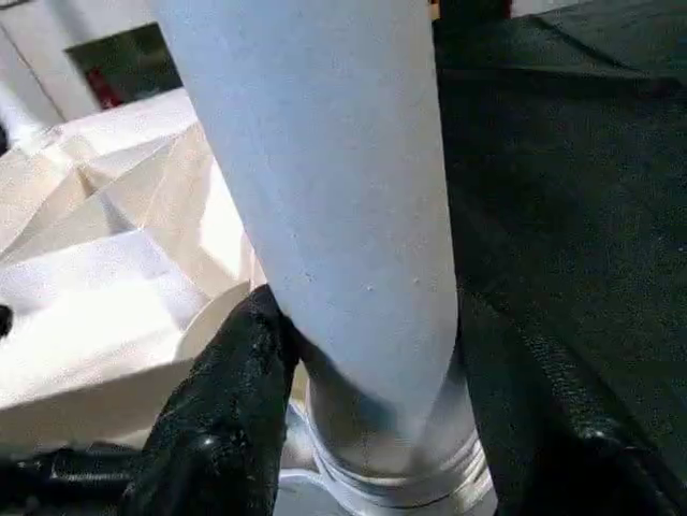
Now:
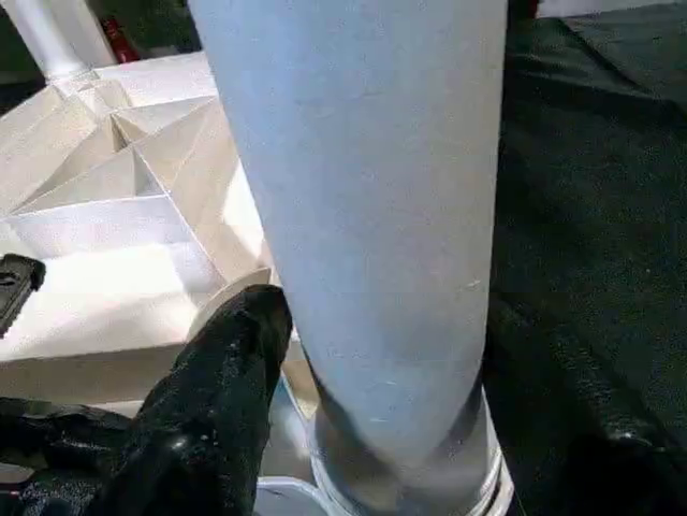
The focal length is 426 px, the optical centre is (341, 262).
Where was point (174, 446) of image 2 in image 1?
on the gripper
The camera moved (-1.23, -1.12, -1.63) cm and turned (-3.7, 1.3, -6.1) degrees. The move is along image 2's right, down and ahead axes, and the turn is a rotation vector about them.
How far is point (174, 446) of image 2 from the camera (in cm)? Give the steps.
In image 1: it moves with the camera, so can't triangulate
Depth ~ 5.5 cm
